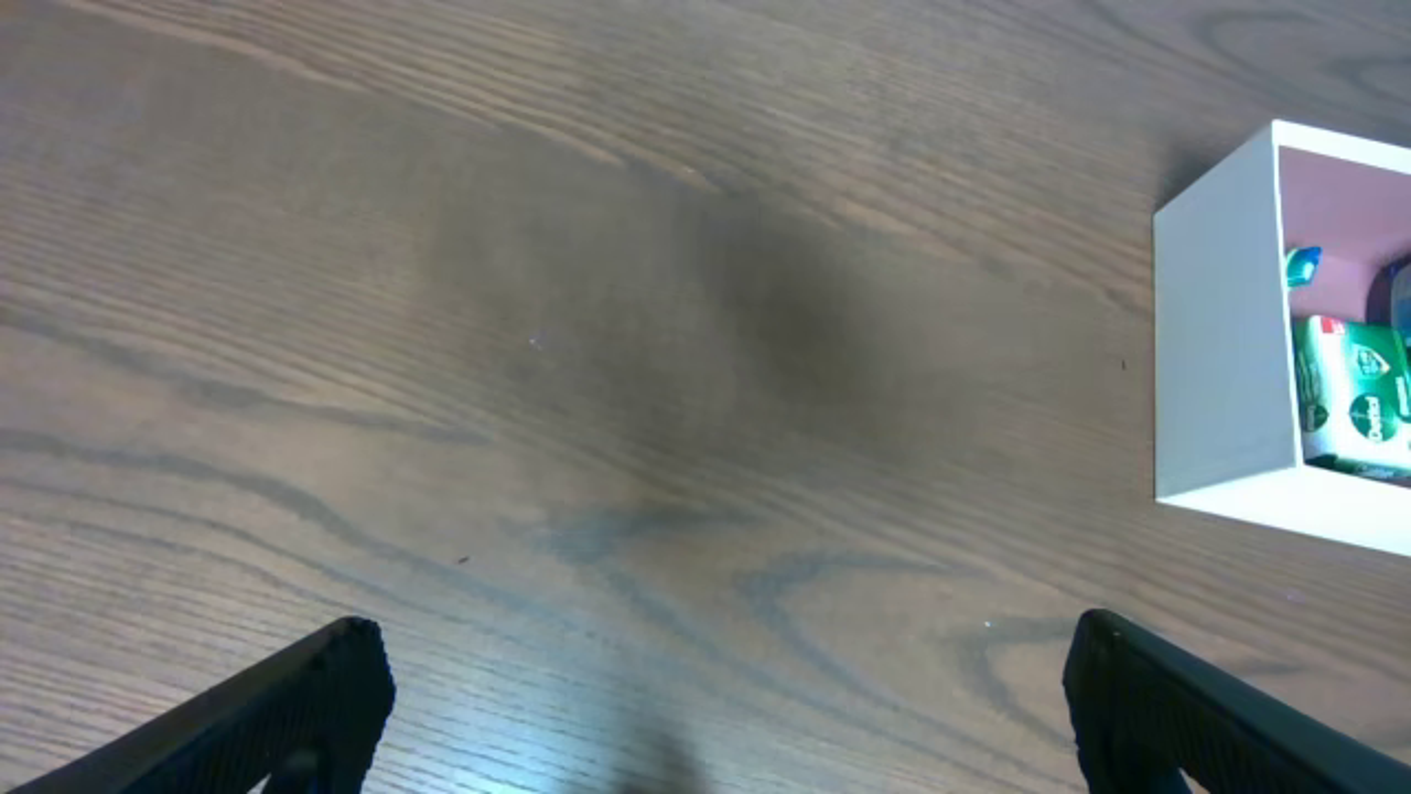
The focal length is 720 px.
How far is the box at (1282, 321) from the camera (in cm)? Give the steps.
Real size ≈ 21.4 cm
Endpoints: (1282, 122), (1282, 528)
Size in pixels = 528 − 122 = 406 px
Depth = focal length × real size / size in pixels = 720 × 21.4 / 406 = 38.0 cm
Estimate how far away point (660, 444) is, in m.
0.375
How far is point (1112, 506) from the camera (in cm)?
39.3
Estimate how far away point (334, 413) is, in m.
0.360
